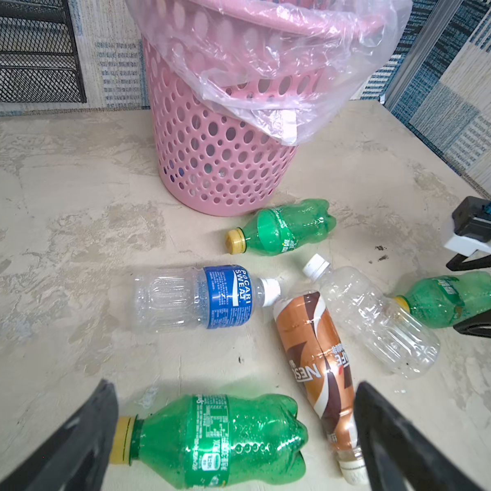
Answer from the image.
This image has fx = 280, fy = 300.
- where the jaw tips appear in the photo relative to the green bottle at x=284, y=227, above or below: below
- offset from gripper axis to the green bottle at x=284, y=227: right by 6.6 cm; down by 5.7 cm
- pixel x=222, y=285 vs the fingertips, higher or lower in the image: higher
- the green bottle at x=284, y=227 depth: 34.8 cm
